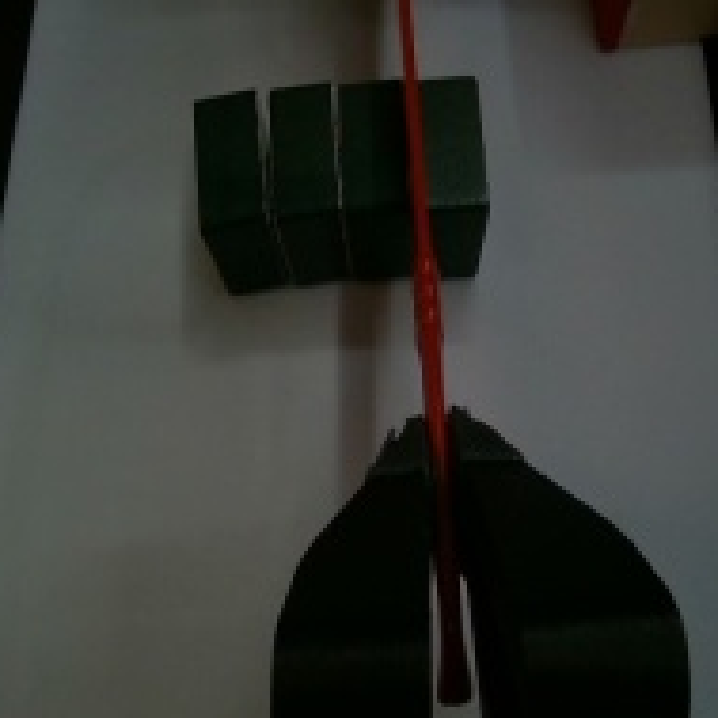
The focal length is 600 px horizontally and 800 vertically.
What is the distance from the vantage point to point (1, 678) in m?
0.17

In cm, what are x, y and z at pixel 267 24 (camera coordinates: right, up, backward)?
(-3.1, 8.6, -21.1)

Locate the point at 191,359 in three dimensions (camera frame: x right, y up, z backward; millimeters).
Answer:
(-50, 0, -185)

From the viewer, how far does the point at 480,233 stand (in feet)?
0.54

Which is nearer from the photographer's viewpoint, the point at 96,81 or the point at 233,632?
the point at 233,632

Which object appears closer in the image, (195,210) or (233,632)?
(233,632)

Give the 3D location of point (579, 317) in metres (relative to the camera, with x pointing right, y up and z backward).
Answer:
(0.068, 0.010, -0.179)

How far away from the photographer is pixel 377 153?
16.1 centimetres

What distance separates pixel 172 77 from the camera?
0.21 m

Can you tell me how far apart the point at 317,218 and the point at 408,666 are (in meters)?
0.11

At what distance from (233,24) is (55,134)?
0.07 m

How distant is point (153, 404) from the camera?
0.597ft

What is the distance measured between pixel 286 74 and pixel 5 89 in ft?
0.31

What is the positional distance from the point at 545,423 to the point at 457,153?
64mm

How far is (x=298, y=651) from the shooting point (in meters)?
0.07

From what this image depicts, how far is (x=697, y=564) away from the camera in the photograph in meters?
0.16

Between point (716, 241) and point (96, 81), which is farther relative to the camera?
point (96, 81)

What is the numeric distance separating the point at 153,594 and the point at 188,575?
0.01 metres

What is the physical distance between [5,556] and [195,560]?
5.4 cm

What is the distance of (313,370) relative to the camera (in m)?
0.18

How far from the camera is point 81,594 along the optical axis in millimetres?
170
